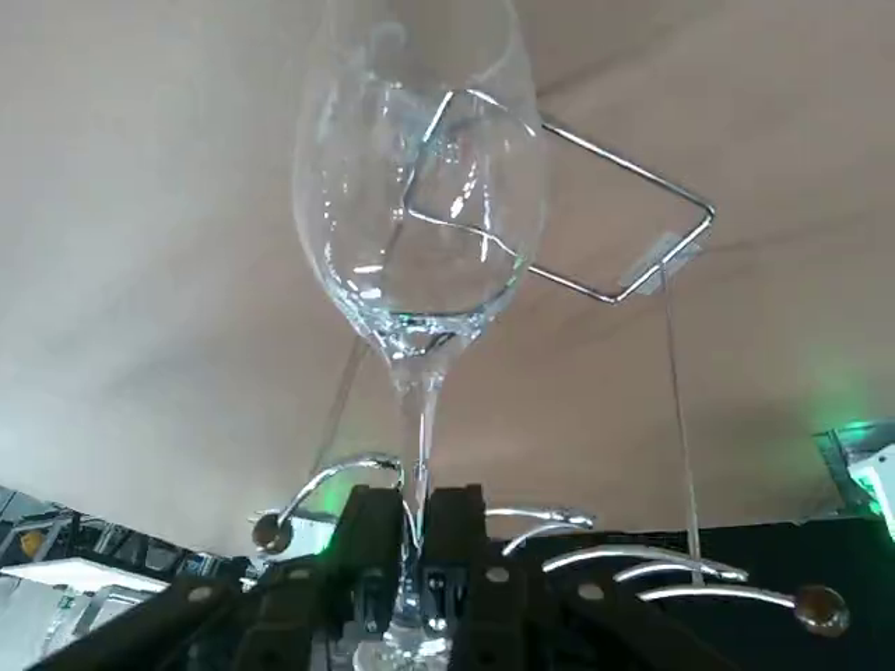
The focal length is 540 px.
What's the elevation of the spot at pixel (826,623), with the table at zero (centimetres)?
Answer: 25.2
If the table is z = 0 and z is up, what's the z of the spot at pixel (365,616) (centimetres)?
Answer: 29.4
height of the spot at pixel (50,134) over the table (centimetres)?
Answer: 0.0
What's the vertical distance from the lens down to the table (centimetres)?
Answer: 31.0
